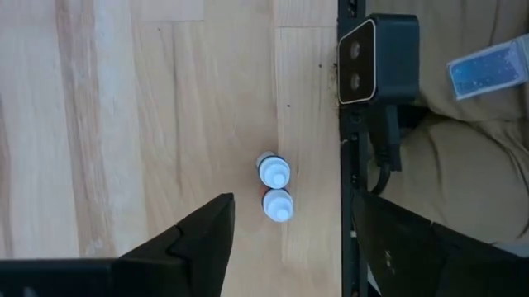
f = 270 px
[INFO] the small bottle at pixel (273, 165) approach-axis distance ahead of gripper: 3.9 centimetres
